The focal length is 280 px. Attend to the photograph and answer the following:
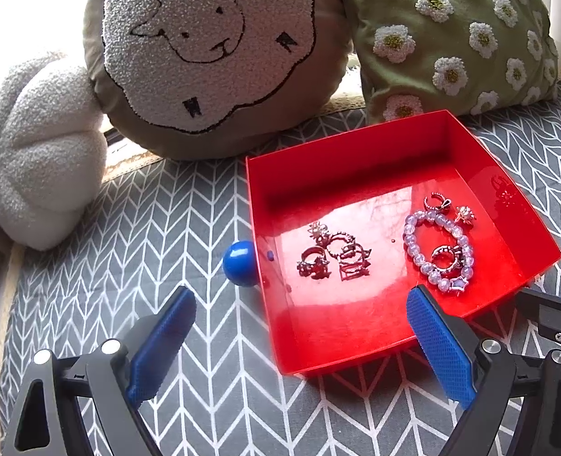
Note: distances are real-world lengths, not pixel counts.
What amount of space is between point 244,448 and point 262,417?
30 mm

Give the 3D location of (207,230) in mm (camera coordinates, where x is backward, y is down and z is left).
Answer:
(-280, 3, 75)

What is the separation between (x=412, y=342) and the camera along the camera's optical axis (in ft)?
0.462

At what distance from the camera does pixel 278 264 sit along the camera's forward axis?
8.85 inches

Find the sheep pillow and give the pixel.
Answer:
[207, 33]

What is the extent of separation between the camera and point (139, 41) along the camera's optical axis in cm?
21.5

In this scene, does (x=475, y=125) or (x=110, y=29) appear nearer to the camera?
(x=110, y=29)

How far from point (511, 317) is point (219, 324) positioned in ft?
0.777

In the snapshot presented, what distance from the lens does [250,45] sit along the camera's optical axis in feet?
0.772

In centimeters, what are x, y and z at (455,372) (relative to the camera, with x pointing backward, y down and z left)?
(-6.5, 4.6, -5.3)

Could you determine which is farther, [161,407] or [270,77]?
[270,77]

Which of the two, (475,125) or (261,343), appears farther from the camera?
(475,125)

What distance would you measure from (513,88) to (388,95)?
0.189 meters

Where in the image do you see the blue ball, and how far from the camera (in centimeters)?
(240, 263), 19.3 centimeters

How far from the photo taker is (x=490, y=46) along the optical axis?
20.1cm

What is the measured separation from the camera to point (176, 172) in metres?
0.353

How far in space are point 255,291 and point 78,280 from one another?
9.86 inches

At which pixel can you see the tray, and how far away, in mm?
(298, 182), 263 mm

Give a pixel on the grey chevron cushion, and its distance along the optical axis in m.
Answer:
(207, 386), 0.188 m

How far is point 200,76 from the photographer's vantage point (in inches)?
9.68

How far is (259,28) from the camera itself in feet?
0.741
